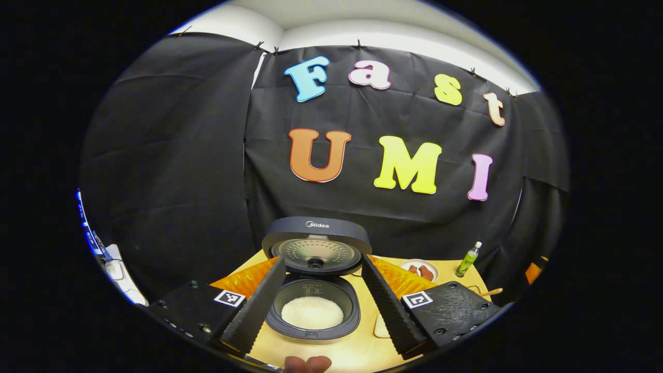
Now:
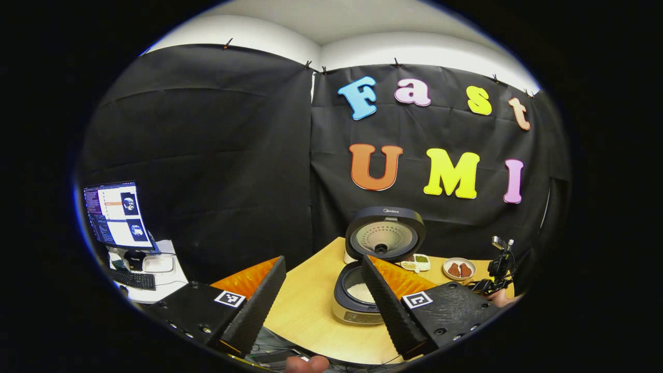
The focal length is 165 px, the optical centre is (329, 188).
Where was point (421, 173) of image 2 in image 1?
[372, 164]
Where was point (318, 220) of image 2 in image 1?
[256, 215]
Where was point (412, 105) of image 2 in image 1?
[367, 87]
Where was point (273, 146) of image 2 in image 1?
[203, 134]
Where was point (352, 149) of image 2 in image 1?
[293, 135]
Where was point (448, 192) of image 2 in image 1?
[403, 186]
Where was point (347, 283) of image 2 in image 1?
[279, 302]
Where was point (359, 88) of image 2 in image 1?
[309, 68]
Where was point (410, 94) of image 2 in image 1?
[367, 76]
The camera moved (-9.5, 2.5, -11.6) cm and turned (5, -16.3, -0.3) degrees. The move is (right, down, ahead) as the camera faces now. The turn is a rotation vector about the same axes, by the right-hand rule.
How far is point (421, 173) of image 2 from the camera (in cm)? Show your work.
In image 1: (372, 164)
Lens distortion: too large to triangulate
Depth ≈ 79.8 cm
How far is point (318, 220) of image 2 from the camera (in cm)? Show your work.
In image 1: (256, 215)
Lens distortion: too large to triangulate
Depth ≈ 109.5 cm
